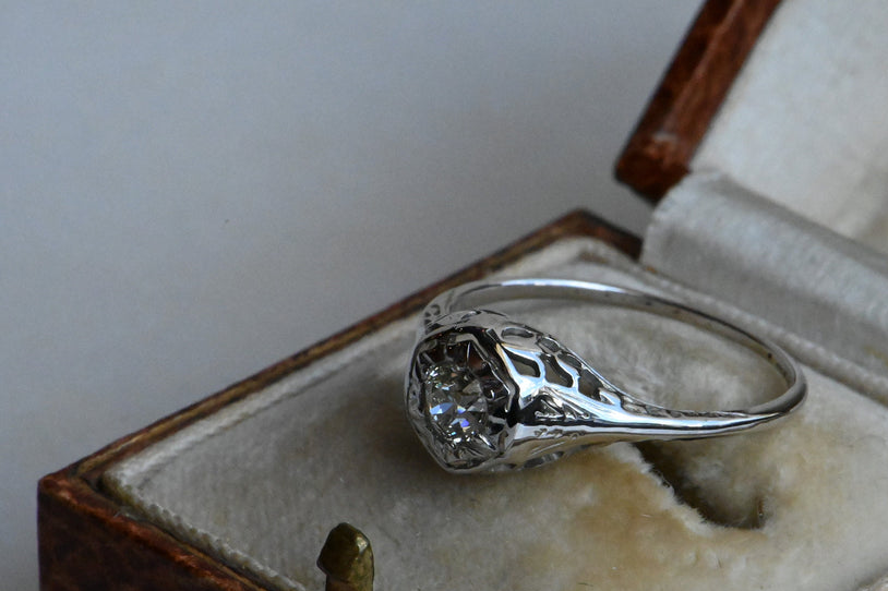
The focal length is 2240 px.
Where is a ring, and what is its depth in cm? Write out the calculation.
Location: (547, 383)
Opposite edges: (409, 380), (804, 386)
Size in pixels = √((804 − 409)² + (386 − 380)²) = 395 px
Physical size ≈ 2.0 cm
Depth = focal length × physical size ÷ size in pixels = 2240 × 2.0 ÷ 395 = 11.3 cm
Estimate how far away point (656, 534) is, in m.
0.11
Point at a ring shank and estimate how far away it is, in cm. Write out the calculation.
Location: (656, 309)
Opposite edges: (448, 291), (800, 402)
Size in pixels = √((800 − 448)² + (402 − 291)²) = 369 px
Physical size ≈ 2.1 cm
Depth = focal length × physical size ÷ size in pixels = 2240 × 2.1 ÷ 369 = 12.7 cm
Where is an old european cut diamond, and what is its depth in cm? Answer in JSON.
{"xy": [455, 403], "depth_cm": 11.3}
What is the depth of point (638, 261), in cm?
14.0
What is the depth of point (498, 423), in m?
0.11
